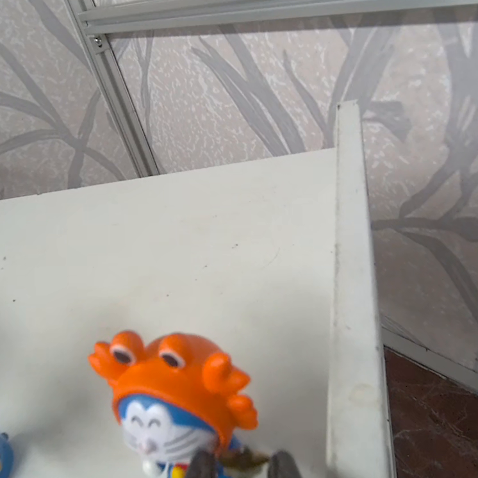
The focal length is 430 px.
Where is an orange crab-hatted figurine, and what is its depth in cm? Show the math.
Position in the image: (181, 405)
Endpoints: (125, 439), (246, 384)
Size in the image = √((246 − 125)² + (439 − 384)²) = 133 px
Real size ≈ 3.0 cm
Distance = focal length × real size ÷ size in the image = 430 × 3.0 ÷ 133 = 9.7 cm
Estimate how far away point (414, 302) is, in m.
0.52
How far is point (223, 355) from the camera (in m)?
0.10
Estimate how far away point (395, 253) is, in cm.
49.8
